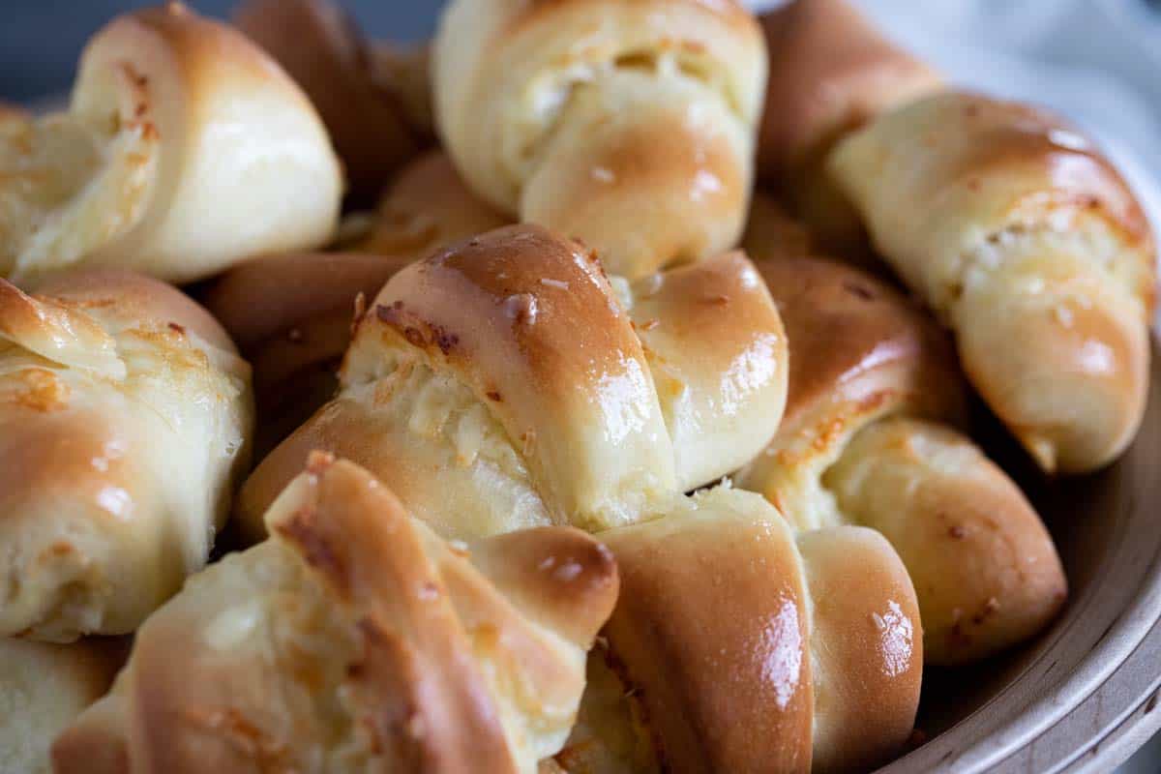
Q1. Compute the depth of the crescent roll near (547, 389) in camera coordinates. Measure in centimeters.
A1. About 27.5 cm.

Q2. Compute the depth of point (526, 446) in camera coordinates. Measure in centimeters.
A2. About 27.9 cm.

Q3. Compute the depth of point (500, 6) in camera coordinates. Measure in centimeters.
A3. About 36.0 cm.

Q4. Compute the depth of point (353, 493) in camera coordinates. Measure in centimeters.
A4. About 25.5 cm.

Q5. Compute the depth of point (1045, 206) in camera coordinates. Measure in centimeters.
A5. About 34.0 cm.

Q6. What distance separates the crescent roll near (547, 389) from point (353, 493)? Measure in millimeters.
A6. About 37 mm.

